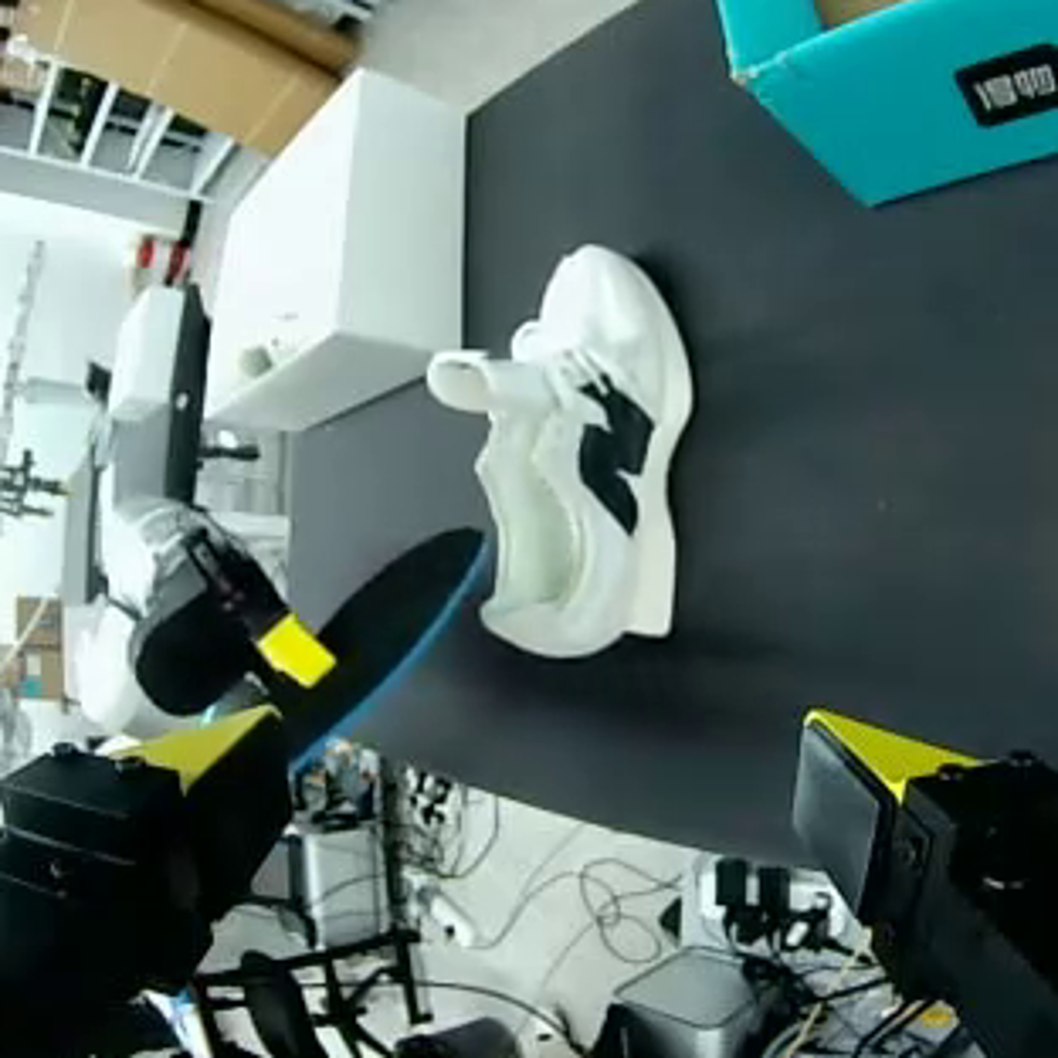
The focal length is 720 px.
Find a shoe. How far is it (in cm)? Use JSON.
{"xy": [581, 469], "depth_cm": 43.3}
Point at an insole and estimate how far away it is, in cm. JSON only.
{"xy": [381, 622], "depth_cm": 37.7}
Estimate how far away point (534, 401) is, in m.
0.43
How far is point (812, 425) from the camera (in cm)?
42.0
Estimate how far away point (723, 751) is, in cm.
43.6
